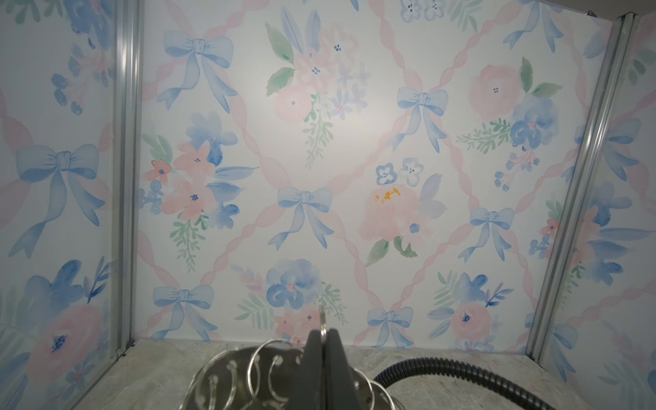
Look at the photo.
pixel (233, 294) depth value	23.7 in
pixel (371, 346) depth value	26.3 in
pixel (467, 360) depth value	25.9 in
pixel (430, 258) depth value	26.3 in
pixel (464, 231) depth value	26.4 in
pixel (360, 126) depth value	23.1 in
